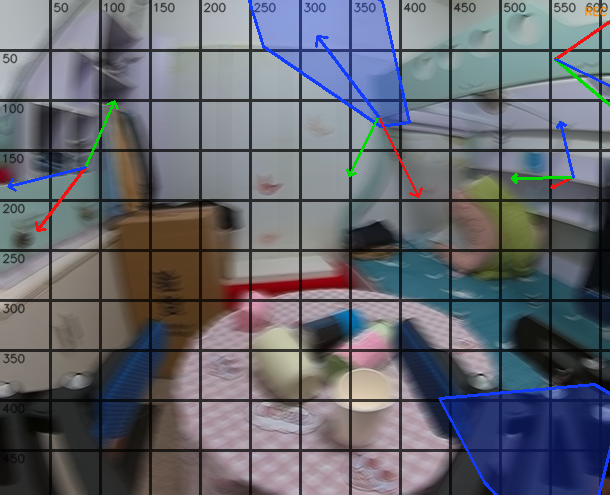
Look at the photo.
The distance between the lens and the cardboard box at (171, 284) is 1.16 meters.
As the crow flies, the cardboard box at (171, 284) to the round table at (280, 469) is 1.05 meters.
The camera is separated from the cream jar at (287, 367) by 0.37 meters.
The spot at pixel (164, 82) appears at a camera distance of 1.44 meters.
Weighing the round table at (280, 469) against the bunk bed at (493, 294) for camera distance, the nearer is the round table.
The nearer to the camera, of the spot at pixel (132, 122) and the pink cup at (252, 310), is the pink cup at (252, 310).
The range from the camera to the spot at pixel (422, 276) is 1.53 meters.
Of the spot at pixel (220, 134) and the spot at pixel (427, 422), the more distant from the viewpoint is the spot at pixel (220, 134).
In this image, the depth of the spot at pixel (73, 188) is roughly 0.86 meters.
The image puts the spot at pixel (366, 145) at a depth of 1.89 meters.
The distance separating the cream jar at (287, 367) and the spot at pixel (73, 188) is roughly 1.08 meters.
